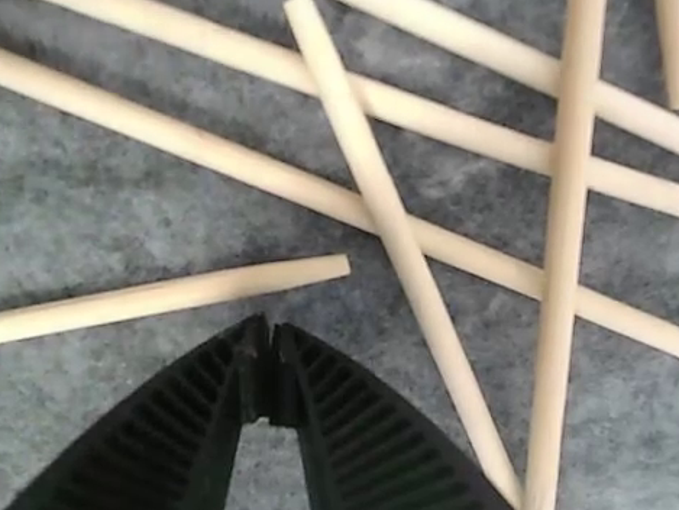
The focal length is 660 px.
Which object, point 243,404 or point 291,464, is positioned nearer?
point 243,404

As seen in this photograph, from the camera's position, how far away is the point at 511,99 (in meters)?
0.117

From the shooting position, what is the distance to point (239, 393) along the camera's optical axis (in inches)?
4.09

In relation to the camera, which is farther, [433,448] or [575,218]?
[575,218]

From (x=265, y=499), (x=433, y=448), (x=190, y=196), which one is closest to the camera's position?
(x=433, y=448)

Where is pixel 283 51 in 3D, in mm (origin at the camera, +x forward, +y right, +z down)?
(106, -9, -33)

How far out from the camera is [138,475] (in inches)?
3.30

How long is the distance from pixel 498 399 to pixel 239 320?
5.4 cm

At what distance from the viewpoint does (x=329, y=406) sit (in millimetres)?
99

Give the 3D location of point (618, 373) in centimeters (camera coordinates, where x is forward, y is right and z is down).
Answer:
(13.6, 5.5, 2.3)

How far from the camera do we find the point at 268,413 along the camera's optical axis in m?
0.113

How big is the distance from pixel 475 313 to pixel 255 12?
0.068 metres

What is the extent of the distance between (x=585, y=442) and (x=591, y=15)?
0.275ft

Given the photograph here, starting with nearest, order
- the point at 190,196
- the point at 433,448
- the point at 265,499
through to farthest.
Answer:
1. the point at 433,448
2. the point at 190,196
3. the point at 265,499

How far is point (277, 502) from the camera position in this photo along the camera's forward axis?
0.134 metres

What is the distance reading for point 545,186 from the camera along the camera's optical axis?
12.3 centimetres

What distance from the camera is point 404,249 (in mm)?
118

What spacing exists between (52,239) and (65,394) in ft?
0.098

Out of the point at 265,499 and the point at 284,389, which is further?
the point at 265,499

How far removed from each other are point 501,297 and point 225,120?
0.202 ft

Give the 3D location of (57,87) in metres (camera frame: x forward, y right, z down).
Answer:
(0.103, -0.046, -0.027)

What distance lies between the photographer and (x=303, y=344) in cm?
11.2
